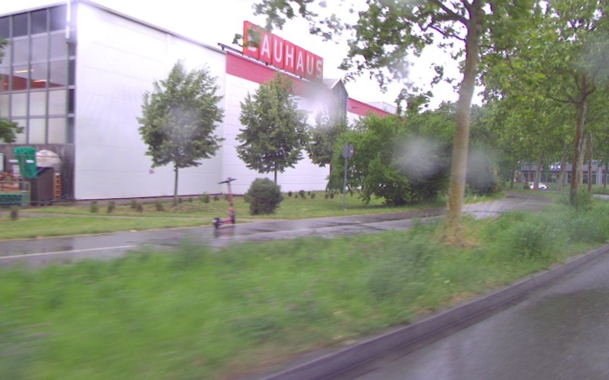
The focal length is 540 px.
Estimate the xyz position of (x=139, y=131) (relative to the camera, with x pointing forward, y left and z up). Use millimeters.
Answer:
(26753, 8435, 2887)

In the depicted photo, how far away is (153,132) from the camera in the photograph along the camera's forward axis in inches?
877

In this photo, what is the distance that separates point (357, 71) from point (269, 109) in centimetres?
1581

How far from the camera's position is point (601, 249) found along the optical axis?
42.5 feet

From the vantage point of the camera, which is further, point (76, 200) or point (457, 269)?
point (76, 200)

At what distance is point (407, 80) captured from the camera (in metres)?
14.9

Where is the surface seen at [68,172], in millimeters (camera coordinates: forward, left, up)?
(23038, 10526, 754)

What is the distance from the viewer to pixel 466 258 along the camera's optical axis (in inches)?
375

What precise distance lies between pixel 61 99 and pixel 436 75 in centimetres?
1683

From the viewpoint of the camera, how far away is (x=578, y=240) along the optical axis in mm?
13181

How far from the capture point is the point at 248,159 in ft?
104

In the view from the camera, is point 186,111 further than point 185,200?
No

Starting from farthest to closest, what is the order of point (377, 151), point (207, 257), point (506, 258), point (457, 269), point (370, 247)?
point (377, 151)
point (506, 258)
point (370, 247)
point (457, 269)
point (207, 257)

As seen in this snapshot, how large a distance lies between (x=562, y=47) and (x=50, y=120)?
21.2 metres

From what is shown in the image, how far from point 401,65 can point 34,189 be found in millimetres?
15180

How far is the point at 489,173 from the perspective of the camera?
42.0m

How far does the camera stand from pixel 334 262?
8221 millimetres

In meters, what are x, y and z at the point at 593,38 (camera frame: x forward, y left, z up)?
(20.84, -10.17, 5.24)

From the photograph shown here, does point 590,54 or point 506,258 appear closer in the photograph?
point 506,258

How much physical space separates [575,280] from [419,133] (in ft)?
64.2

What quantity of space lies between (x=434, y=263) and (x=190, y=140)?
1506 centimetres

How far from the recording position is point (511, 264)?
920cm

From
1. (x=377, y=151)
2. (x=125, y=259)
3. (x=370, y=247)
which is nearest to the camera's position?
(x=125, y=259)
